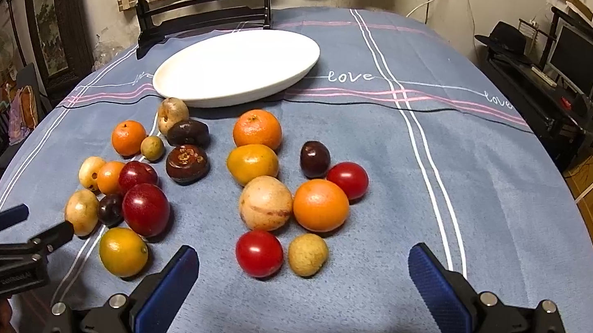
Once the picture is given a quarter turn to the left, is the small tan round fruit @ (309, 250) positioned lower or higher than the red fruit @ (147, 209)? higher
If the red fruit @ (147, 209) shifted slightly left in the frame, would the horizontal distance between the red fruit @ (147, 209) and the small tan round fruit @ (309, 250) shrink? no
